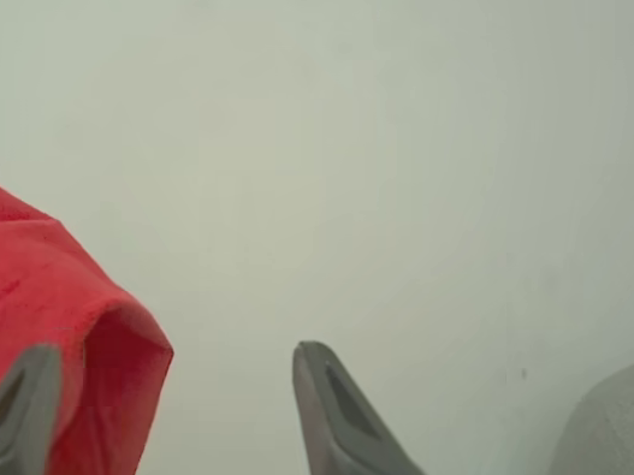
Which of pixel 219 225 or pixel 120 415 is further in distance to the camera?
pixel 219 225

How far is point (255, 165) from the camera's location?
0.588 meters

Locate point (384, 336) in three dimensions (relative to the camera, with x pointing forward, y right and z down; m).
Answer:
(0.624, 0.068, 0.103)

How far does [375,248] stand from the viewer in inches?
23.64

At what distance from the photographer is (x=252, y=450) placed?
0.679 m

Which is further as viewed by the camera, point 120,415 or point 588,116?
point 588,116

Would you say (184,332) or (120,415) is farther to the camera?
(184,332)

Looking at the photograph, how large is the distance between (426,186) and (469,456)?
0.973ft

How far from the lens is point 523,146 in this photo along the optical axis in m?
0.564

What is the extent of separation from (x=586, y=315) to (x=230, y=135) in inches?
14.82

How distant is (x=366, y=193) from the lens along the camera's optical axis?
58.6 cm

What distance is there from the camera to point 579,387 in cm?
61.9

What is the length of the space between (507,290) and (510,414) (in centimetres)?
13.6

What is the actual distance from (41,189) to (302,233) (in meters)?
0.291

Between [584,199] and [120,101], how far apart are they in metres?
0.439

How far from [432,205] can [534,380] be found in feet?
0.678

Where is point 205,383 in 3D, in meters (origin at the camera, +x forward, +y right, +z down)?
(0.660, -0.128, 0.169)

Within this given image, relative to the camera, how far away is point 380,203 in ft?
1.930

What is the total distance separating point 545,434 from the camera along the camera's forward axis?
0.635m

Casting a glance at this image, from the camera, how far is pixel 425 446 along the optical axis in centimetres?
65.2

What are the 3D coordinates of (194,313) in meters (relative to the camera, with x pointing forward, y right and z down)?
(0.638, -0.135, 0.084)
